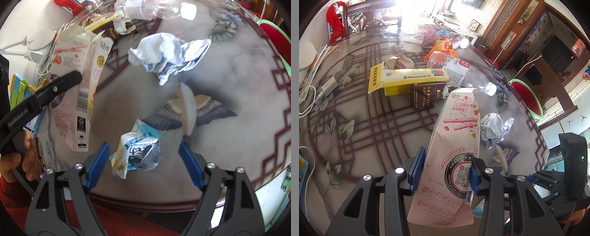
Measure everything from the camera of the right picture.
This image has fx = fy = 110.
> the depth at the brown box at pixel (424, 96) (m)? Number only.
0.187
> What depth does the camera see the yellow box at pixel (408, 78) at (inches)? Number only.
6.5
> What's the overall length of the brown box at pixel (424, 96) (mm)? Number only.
61
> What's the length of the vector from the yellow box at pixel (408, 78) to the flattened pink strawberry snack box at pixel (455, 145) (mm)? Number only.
135
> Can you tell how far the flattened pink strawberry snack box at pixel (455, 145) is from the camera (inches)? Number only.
3.6
